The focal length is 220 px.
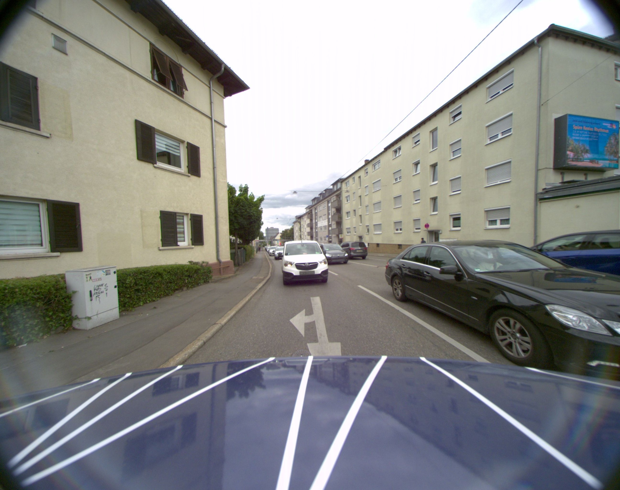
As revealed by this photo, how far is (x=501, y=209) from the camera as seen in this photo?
1425cm

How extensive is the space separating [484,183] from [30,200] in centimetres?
2156

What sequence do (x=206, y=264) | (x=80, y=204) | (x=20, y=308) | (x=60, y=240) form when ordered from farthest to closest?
(x=206, y=264) > (x=80, y=204) > (x=60, y=240) > (x=20, y=308)

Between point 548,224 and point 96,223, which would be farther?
point 548,224

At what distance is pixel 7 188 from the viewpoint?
4794mm

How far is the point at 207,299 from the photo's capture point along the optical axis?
654 centimetres

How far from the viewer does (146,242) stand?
291 inches

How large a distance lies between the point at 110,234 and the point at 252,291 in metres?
4.53

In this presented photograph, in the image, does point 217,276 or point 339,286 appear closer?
point 339,286

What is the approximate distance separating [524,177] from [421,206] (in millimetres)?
8554

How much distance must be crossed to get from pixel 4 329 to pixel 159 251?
512cm

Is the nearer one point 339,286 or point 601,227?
point 339,286

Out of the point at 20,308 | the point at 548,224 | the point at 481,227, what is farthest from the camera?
the point at 481,227

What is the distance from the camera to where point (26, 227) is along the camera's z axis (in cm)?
519

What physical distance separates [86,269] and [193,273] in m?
2.61

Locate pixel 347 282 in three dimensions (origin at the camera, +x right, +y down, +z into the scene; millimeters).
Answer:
(1490, 1458, 9004)

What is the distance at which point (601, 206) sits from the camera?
1004 cm

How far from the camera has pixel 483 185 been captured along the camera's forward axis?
15339 millimetres

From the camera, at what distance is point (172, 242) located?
8.22m

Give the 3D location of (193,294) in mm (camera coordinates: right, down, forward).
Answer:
(-3807, 1536, 7063)

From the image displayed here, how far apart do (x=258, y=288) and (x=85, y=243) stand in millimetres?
5049

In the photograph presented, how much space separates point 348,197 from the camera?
3940 cm

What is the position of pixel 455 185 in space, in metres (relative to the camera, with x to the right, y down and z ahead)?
(11.67, -5.04, 17.65)
